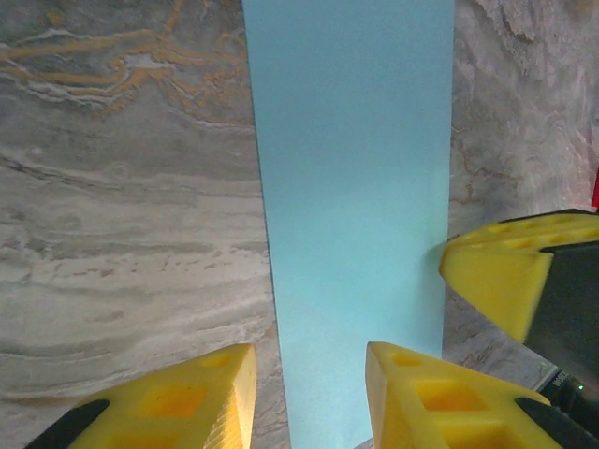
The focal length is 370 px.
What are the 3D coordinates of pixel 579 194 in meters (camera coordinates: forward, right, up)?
(0.292, 0.222, 0.025)

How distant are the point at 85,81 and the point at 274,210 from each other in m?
0.06

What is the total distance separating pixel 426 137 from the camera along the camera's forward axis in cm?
16.0

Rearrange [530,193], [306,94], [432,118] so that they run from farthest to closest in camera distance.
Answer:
[530,193] → [432,118] → [306,94]

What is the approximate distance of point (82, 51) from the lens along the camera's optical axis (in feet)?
0.27

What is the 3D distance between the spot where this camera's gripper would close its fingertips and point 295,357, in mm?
49

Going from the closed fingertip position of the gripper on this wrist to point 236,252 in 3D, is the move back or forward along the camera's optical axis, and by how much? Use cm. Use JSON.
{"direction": "forward", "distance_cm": 2.2}

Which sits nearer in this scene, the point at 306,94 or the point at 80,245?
the point at 80,245

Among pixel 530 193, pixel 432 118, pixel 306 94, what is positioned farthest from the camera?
pixel 530 193

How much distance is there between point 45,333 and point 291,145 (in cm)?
8.4

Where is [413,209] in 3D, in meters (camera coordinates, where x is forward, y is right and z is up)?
(0.165, 0.049, 0.007)

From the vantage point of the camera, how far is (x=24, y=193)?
0.263 feet

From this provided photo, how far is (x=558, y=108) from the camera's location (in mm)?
237

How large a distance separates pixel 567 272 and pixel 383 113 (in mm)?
86

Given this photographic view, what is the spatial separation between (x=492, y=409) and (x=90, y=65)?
0.11 m

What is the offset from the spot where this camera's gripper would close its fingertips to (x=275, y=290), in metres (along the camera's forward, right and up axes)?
(0.034, -0.011, 0.012)

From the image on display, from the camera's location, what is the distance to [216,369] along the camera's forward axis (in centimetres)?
7.6

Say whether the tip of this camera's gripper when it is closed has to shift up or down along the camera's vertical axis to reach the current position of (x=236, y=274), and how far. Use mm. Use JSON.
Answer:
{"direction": "up", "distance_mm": 19}

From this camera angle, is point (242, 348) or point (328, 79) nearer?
point (242, 348)

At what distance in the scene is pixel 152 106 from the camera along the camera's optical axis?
92mm

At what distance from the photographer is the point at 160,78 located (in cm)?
9.2

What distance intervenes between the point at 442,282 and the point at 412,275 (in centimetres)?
2.8

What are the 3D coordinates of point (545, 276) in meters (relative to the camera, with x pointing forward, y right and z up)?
(0.126, 0.084, -0.018)

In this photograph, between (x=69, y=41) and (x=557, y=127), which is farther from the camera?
(x=557, y=127)

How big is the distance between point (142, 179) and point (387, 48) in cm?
10.0

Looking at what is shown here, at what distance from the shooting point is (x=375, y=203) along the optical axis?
0.489ft

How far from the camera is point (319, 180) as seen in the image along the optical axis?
129 millimetres
